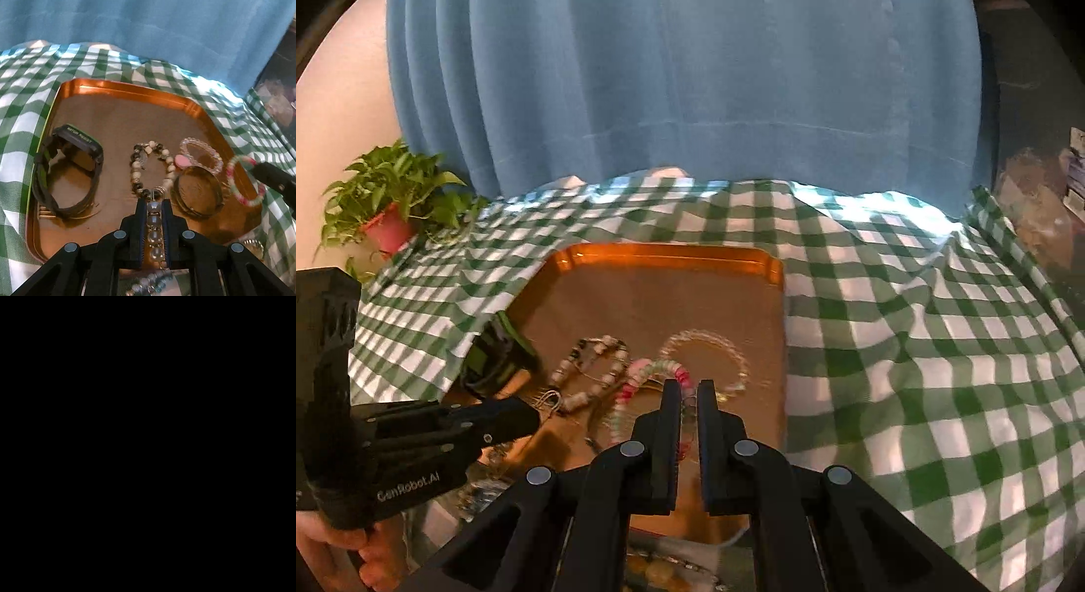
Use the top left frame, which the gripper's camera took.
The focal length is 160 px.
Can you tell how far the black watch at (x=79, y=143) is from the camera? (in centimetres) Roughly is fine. Approximately 11 cm
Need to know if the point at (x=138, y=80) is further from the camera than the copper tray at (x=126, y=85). Yep
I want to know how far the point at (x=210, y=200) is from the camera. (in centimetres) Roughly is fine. Approximately 17 cm
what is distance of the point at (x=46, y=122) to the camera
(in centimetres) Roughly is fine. Approximately 14 cm
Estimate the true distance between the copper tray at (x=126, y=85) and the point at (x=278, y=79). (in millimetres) Approximately 581 mm
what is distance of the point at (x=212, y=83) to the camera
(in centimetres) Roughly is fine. Approximately 47 cm
